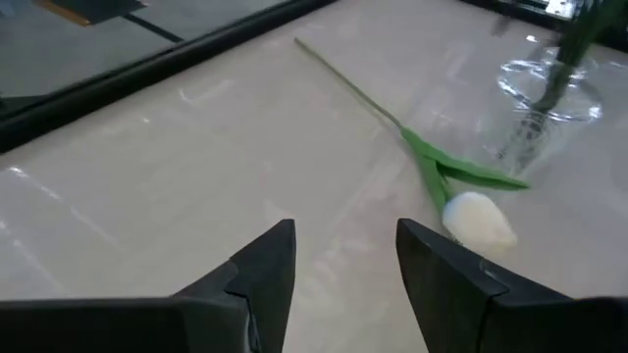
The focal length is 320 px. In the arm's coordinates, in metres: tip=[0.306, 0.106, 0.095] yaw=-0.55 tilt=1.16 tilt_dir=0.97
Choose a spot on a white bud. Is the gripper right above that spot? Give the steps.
White bud: pixel (479, 218)
Where the gripper would land: (316, 338)
Error right in the picture ≈ 0.096 m
Error up in the picture ≈ 0.059 m
Picture right, in the arm's axes = (cos(yaw), sin(yaw)) = (cos(-0.55), sin(-0.55)) = (0.853, -0.523)
Picture up, in the arm's axes = (-sin(yaw), cos(yaw)) = (0.523, 0.853)
Move = error right × picture right + error up × picture up = 0.096 × (0.853, -0.523) + 0.059 × (0.523, 0.853) = (0.113, 0.000) m
Goal = tip + move = (0.306, 0.106) + (0.113, 0.000) = (0.419, 0.106) m
Length of the move = √(0.113² + 0.000²) = 0.113 m
Lined up (within 0.02 m)? 0.113 ≥ 0.02, so no
